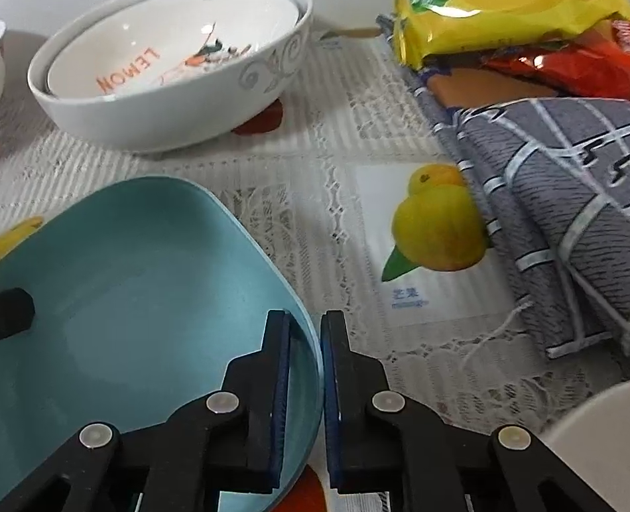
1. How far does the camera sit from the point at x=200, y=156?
Somewhere near 235 mm.
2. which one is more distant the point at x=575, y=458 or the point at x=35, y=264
The point at x=35, y=264 is the more distant one.
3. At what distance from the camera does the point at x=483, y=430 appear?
147 mm or so.
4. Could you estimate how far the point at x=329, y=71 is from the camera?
Approximately 292 mm.
